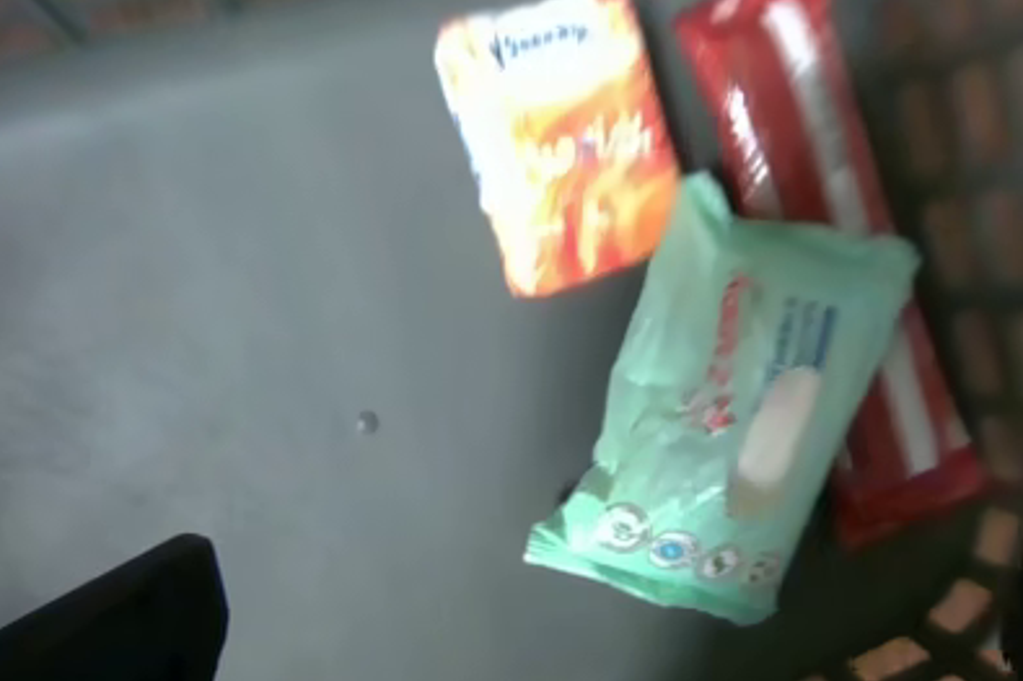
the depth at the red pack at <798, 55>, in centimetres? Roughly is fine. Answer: Approximately 25 centimetres.
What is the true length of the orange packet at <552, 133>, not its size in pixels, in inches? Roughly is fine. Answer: Roughly 3 inches.
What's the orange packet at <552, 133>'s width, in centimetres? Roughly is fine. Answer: About 5 centimetres, judging by the image.
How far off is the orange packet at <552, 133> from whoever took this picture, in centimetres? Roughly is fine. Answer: 22 centimetres from the camera.
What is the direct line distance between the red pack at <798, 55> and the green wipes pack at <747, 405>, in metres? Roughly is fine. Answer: Roughly 0.11 metres.
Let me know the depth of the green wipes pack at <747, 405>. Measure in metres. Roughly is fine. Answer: Around 0.23 metres.
